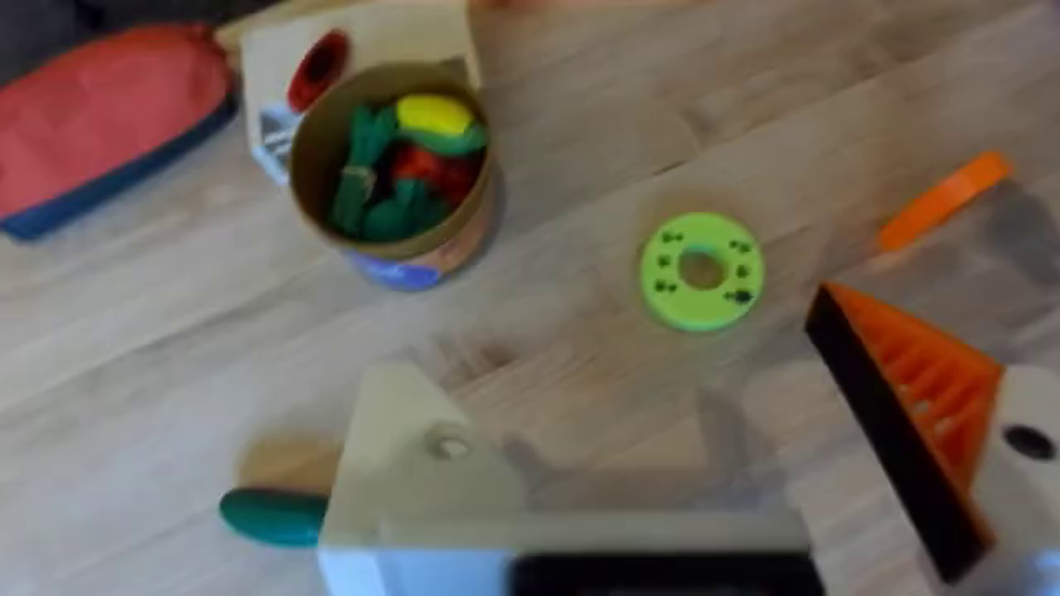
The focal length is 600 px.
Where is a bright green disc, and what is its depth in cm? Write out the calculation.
Pixel: (701, 272)
Edge pixels: (641, 271), (764, 271)
Span in pixels = 764 - 641 = 123 px
True span ≈ 9.2 cm
Distance from the camera = focal length × true span / span in pixels = 600 × 9.2 / 123 = 44.9 cm
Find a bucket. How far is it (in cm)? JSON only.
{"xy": [393, 174], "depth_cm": 45.6}
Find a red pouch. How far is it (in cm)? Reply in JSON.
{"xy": [108, 115], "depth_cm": 47.8}
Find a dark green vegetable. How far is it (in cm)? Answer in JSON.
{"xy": [272, 517], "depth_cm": 41.1}
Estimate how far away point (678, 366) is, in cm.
45.5
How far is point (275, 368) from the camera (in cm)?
47.5
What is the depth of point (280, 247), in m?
0.520
